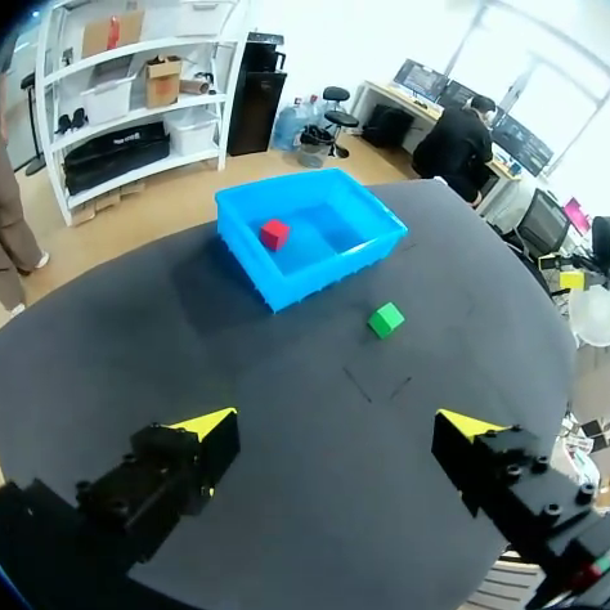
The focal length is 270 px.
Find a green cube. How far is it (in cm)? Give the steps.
Location: (388, 318)
Edges: (373, 330), (398, 310)
Size in pixels = sqrt((398 - 373)^2 + (330 - 310)^2) = 32 px
True size ≈ 4.1 cm
Distance = focal length * true size / size in pixels = 270 * 4.1 / 32 = 34.6 cm
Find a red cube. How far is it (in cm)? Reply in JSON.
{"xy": [276, 231], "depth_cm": 34.3}
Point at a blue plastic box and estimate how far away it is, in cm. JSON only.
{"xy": [344, 231], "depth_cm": 43.4}
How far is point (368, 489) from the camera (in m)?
0.245
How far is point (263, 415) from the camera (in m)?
0.256
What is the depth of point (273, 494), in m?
0.215
